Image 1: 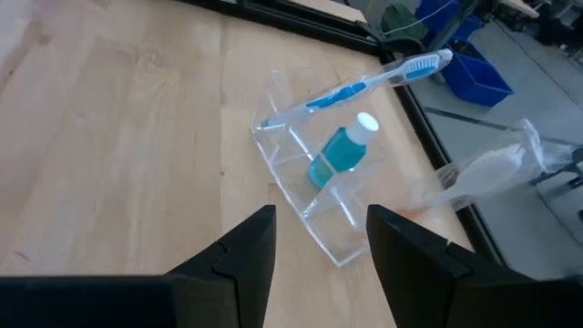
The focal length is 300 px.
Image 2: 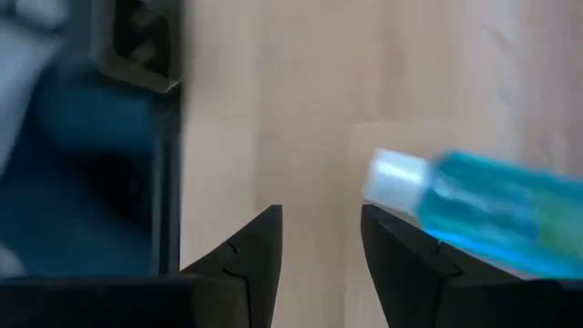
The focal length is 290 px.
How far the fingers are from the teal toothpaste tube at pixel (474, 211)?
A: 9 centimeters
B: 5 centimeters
B

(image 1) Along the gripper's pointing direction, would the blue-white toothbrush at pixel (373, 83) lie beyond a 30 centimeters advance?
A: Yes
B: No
B

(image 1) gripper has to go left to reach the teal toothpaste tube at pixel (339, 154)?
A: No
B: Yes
A

